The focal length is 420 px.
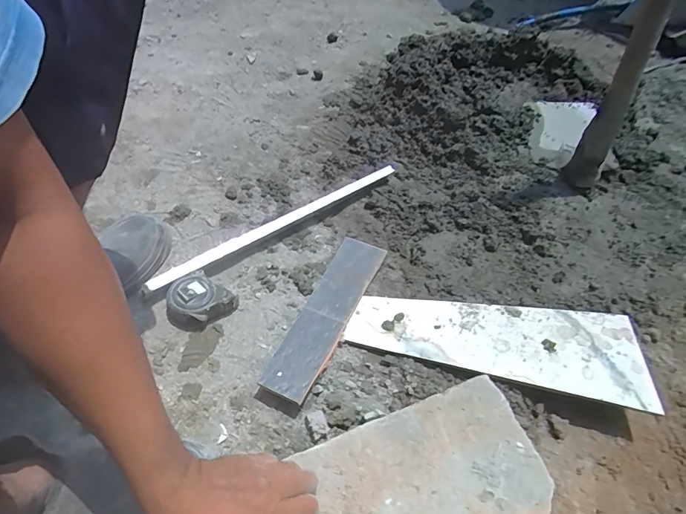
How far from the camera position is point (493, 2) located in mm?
1294

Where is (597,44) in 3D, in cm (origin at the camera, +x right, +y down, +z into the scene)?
(72.6, -60.4, 119.4)

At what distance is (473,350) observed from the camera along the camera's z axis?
1.865ft

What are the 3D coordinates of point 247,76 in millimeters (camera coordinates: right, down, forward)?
(-236, -444, 1028)

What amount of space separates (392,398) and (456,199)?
405 mm

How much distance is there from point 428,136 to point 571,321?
0.467 m

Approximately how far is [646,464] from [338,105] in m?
0.854

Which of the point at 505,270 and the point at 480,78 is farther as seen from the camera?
the point at 480,78

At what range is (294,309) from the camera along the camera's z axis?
615mm

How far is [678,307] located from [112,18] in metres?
0.839

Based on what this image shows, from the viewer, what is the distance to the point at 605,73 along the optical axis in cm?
107.4

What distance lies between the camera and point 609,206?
2.719 ft

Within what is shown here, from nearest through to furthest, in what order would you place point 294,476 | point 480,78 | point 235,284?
1. point 294,476
2. point 235,284
3. point 480,78

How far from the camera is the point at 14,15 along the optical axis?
0.256 meters

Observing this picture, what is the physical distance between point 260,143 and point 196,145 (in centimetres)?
12.3

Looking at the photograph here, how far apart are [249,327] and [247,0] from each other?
4.161ft

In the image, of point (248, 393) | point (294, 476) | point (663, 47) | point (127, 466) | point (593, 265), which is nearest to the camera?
point (127, 466)

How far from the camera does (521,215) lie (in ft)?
2.519

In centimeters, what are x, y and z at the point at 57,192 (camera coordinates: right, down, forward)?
(-19.3, -4.4, 28.2)

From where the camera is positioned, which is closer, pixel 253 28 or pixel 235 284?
pixel 235 284

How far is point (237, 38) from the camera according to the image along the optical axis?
1175mm

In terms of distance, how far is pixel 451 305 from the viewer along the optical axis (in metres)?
0.618
